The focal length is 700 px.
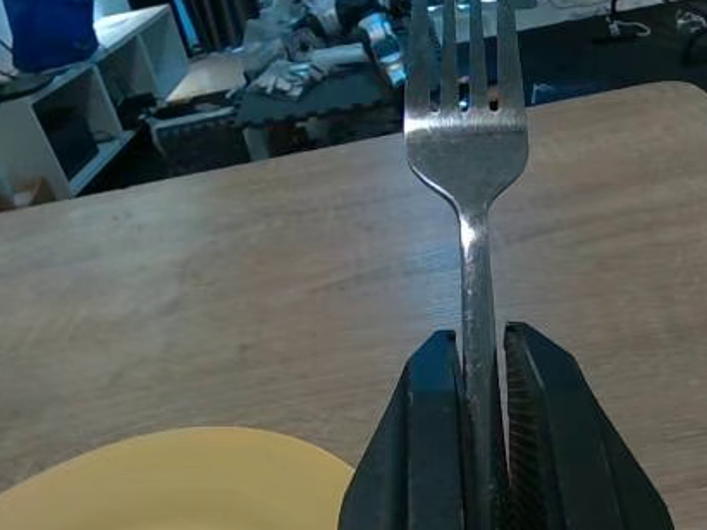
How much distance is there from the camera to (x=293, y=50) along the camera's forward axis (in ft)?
6.317

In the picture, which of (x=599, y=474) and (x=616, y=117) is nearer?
(x=599, y=474)

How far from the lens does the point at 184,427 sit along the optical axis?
11.65 inches

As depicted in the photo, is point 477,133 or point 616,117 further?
point 616,117

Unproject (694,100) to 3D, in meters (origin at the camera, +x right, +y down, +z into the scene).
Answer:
(0.229, -0.111, 0.455)

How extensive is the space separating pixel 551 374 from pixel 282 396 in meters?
0.225

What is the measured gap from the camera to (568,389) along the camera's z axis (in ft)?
0.275

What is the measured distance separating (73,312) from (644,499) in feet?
1.292

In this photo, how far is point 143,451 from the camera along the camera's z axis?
26.7 centimetres

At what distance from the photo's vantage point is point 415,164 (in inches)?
5.18

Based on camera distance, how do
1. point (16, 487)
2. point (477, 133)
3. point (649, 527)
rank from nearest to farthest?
point (649, 527)
point (477, 133)
point (16, 487)

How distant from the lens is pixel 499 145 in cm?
13.1

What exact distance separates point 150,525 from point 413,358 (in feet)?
0.614

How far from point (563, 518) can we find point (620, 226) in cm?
30.4

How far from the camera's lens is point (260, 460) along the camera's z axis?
9.79 inches

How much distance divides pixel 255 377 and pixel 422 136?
204 millimetres

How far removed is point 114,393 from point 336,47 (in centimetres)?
166.8

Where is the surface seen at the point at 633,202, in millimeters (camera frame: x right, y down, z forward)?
(149, -33, 363)

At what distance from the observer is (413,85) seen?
0.146m

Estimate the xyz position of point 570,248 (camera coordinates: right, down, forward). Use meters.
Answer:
(0.107, -0.008, 0.340)

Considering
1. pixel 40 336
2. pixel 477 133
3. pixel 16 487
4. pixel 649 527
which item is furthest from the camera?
pixel 40 336

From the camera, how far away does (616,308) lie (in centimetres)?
29.0
